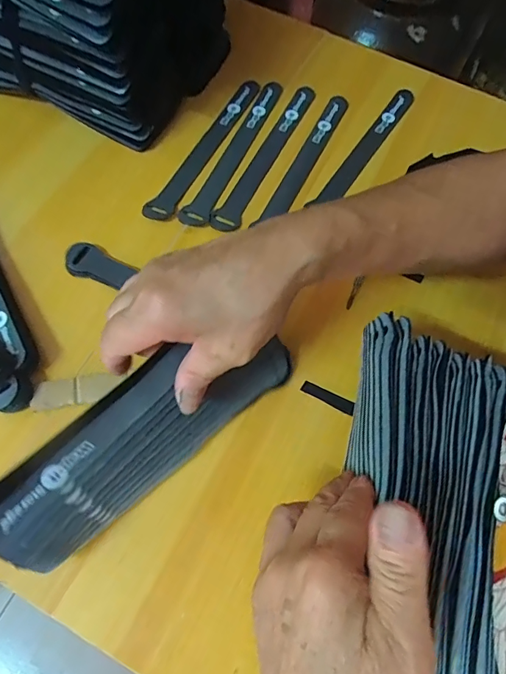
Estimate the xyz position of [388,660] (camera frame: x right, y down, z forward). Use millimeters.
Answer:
(48, 115, 158)

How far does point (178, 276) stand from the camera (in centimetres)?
21.6

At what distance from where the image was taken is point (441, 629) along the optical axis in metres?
0.22

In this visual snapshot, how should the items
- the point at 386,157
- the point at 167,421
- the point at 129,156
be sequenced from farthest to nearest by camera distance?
1. the point at 386,157
2. the point at 129,156
3. the point at 167,421

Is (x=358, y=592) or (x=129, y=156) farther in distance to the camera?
(x=129, y=156)

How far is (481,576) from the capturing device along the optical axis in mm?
222

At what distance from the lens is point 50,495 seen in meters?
0.23

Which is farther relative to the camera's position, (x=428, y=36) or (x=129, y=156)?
(x=428, y=36)

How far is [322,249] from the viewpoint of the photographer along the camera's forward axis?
0.23 m

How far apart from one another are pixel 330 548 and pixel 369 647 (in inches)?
1.46

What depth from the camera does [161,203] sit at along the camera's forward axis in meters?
0.39

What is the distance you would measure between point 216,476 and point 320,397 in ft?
0.31

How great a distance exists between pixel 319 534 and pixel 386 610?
0.04 metres

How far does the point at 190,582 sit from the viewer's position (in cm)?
28.8

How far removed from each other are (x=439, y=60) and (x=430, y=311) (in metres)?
0.94

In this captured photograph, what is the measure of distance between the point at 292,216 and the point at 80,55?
25.6 centimetres

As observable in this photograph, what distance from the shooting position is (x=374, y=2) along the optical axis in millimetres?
803

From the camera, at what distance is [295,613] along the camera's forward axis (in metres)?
0.18

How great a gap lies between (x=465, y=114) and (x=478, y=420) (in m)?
0.42

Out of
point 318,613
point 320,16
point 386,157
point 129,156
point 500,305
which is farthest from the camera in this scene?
point 320,16

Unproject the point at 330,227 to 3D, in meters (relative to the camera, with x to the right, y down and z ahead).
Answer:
(0.041, -0.057, 0.231)

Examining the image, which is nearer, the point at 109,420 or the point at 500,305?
the point at 109,420

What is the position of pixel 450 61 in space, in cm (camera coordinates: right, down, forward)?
(45.4, -63.2, 101.8)
